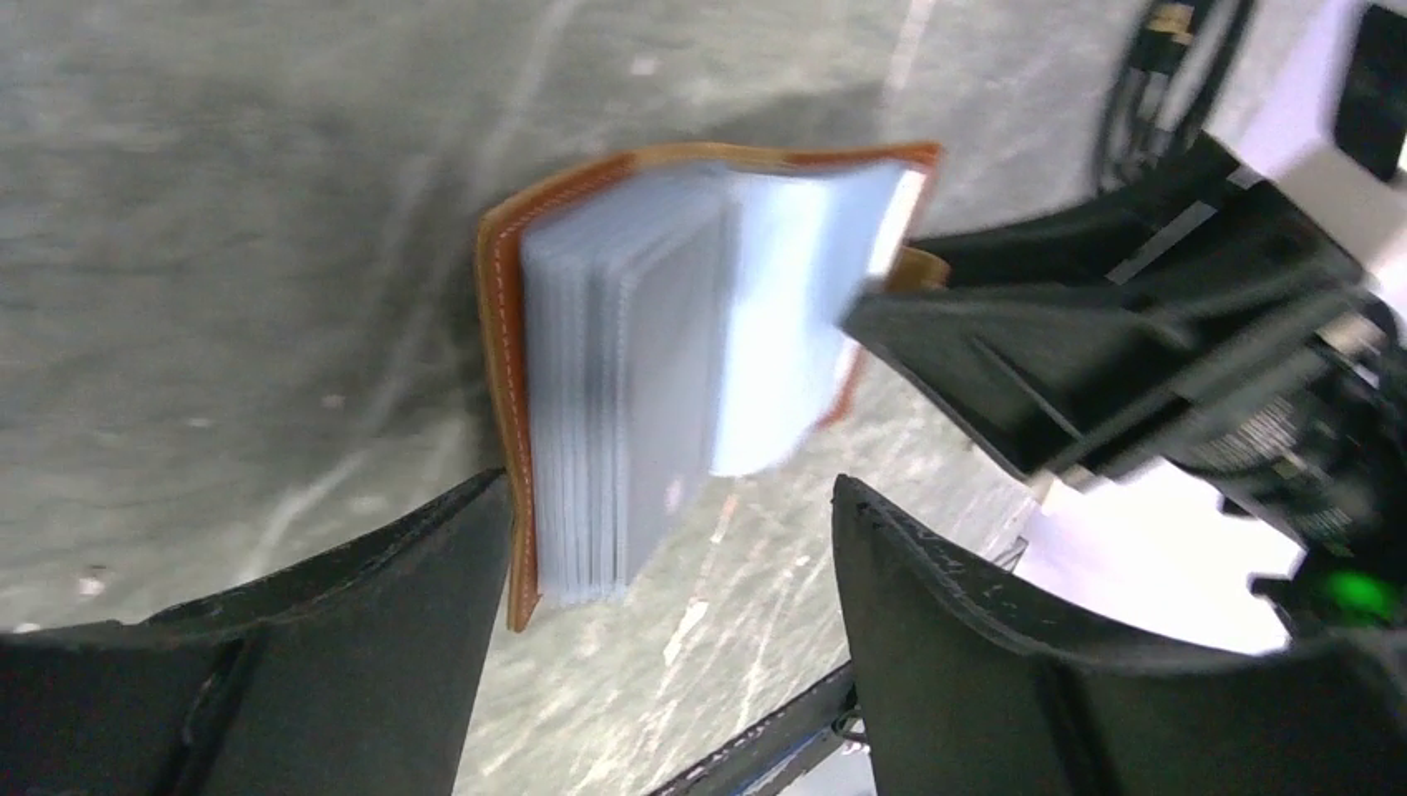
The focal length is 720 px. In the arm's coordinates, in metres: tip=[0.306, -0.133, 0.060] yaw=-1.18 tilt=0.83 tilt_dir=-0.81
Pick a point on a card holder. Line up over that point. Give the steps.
Card holder: pixel (628, 427)
Spot straight below the gripper: (614, 446)
Gap right in the image: about 0.004 m
Gap up in the image: about 0.004 m
Image right, in the arm's axes = (cos(yaw), sin(yaw)) = (cos(-1.18), sin(-1.18)) = (0.381, -0.925)
Image up, in the arm's axes = (-sin(yaw), cos(yaw)) = (0.925, 0.381)
Move = gap right * image right + gap up * image up = 0.004 * (0.381, -0.925) + 0.004 * (0.925, 0.381) = (0.005, -0.002) m
New position = tip + move = (0.306, -0.133) + (0.005, -0.002) = (0.311, -0.135) m
Distance to move = sqrt(0.005^2 + (-0.002)^2) = 0.005 m
Lined up to begin with (within 0.02 m)? 0.005 < 0.02, so yes
